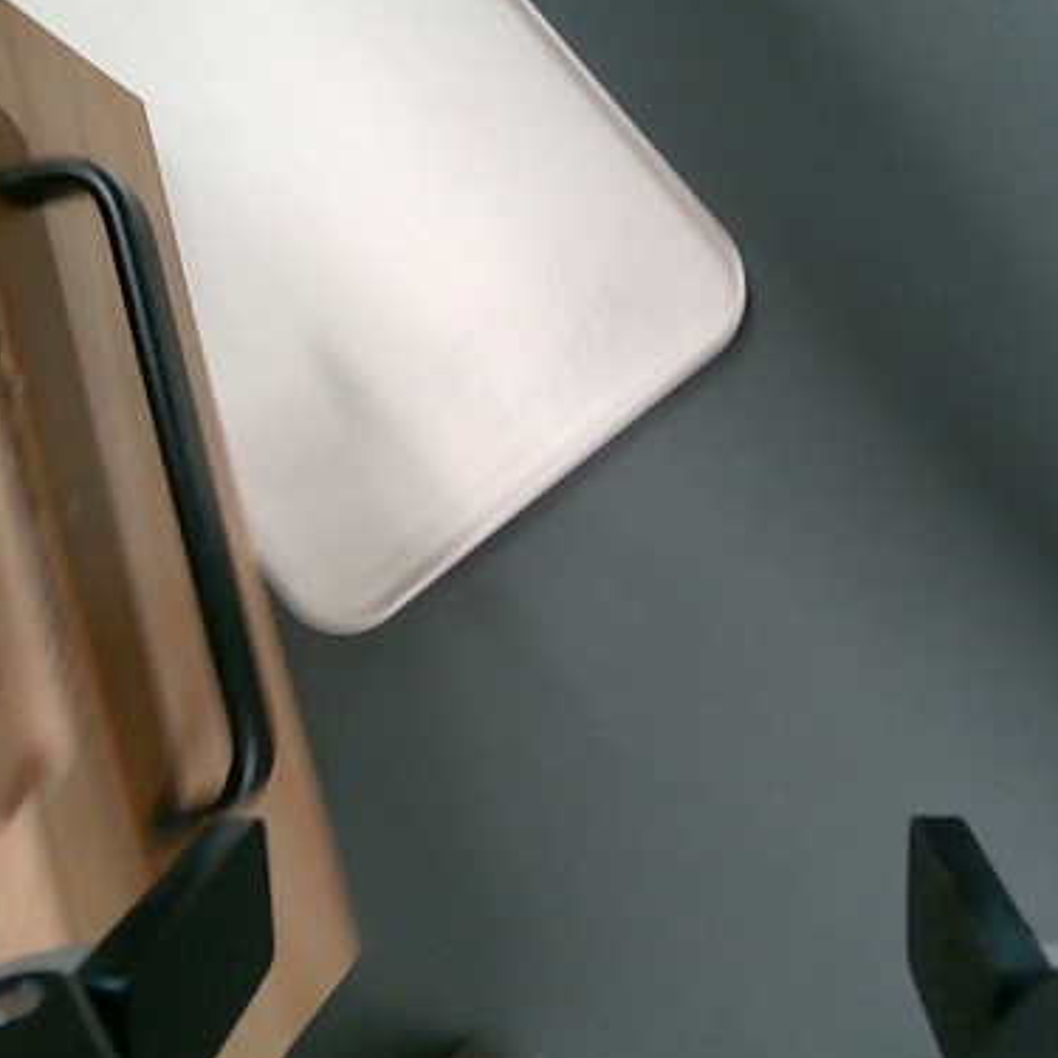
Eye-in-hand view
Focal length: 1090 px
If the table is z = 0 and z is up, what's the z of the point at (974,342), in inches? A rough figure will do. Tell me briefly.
It's 0 inches up.
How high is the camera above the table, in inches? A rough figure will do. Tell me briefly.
It's 20 inches up.
